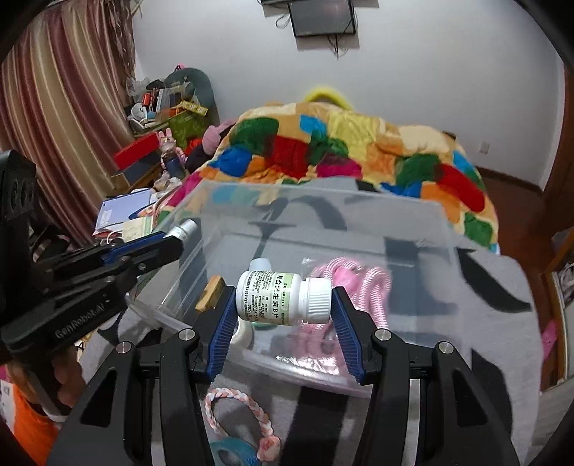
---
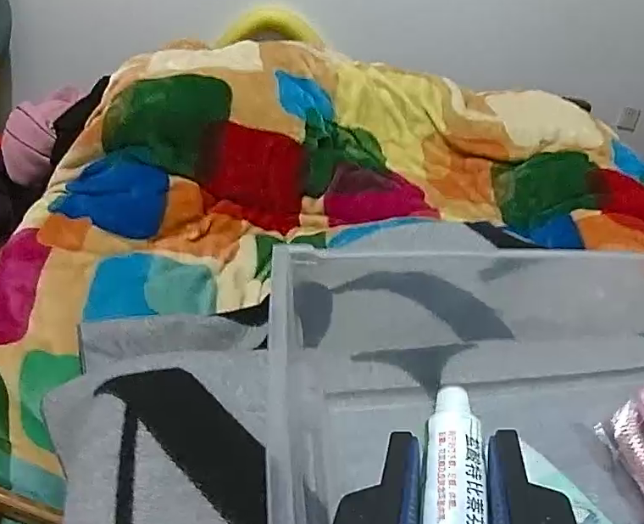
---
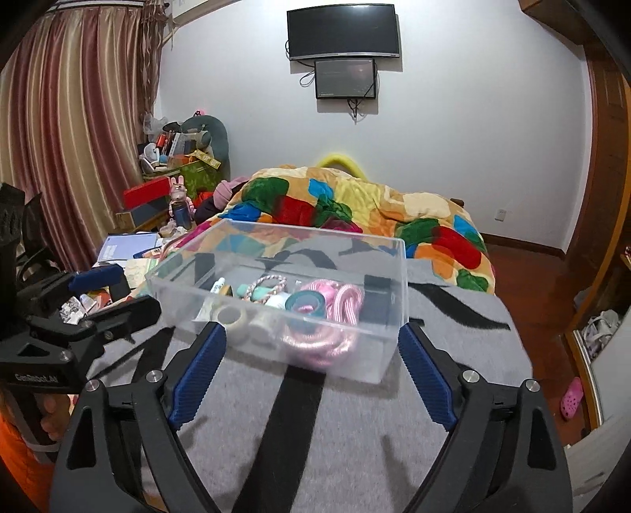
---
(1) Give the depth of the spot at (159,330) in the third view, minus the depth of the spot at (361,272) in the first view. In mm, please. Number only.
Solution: 68
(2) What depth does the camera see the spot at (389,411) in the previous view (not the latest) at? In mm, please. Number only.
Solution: 223
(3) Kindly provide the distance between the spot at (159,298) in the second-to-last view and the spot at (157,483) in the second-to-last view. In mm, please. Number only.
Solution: 287
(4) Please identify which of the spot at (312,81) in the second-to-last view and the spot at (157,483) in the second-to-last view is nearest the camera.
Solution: spot at (157,483) in the second-to-last view
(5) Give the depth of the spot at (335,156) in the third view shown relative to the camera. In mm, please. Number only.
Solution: 1600
